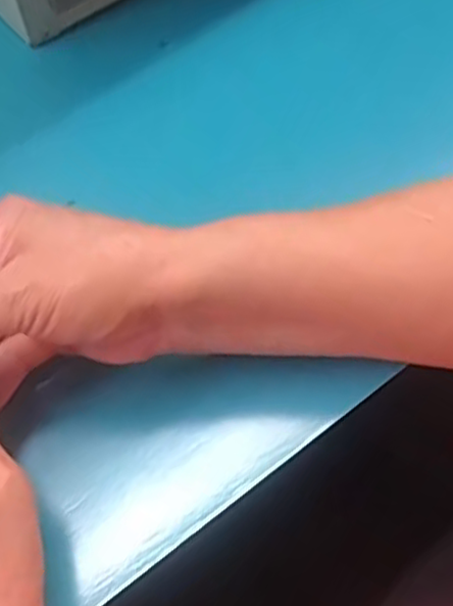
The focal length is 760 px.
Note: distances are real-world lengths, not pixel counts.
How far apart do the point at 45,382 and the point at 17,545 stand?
0.10m

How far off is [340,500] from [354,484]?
0.02 m

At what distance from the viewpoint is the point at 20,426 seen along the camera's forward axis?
1.151 feet

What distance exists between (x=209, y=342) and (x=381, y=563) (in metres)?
0.30

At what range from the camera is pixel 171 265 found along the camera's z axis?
302mm

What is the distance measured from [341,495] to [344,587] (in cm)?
6.8

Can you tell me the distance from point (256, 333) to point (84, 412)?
9.7cm

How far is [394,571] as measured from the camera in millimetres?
532

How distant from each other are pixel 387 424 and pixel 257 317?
0.31 metres

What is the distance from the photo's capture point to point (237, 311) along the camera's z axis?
0.31 meters

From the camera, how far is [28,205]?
1.059 ft

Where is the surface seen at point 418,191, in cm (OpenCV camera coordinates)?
(7.7, -4.2, 31.7)

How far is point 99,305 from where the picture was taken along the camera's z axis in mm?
296

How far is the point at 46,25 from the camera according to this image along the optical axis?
1.573 ft

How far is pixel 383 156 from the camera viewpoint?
1238mm

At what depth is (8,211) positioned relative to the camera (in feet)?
1.06

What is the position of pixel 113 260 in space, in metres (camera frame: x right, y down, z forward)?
(-0.043, -0.015, 0.299)

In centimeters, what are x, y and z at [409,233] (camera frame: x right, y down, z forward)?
(7.2, -2.6, 31.1)
